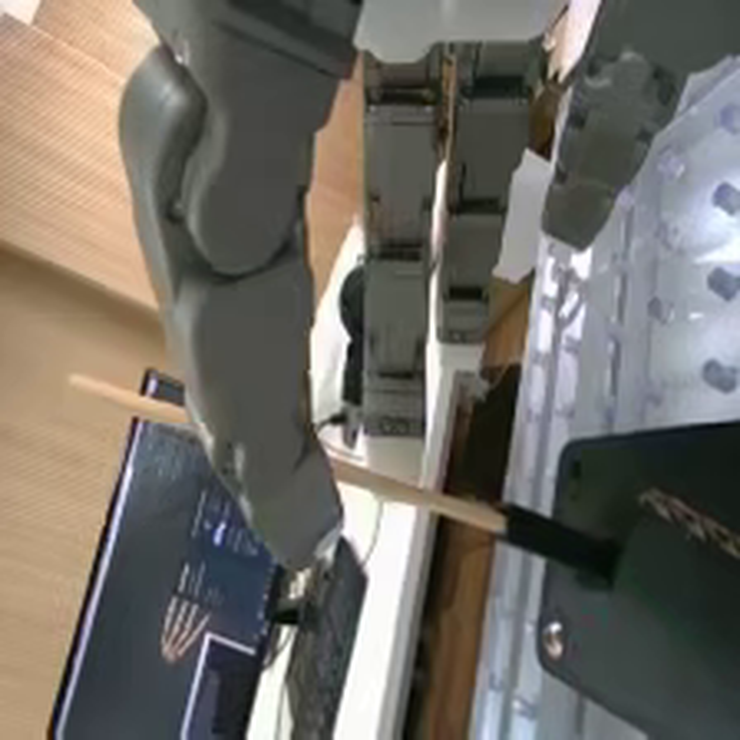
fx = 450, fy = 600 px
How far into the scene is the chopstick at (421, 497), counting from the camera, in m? It's about 0.164 metres away.
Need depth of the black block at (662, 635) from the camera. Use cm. The depth is 13.0 centimetres.
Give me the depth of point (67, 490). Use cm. Close to 224.3 centimetres.
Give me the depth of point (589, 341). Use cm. It's roughly 22.3 centimetres from the lens.
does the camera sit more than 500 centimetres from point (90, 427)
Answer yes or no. no
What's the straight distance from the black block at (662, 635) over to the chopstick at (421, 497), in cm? My estimate is 7.9 centimetres.
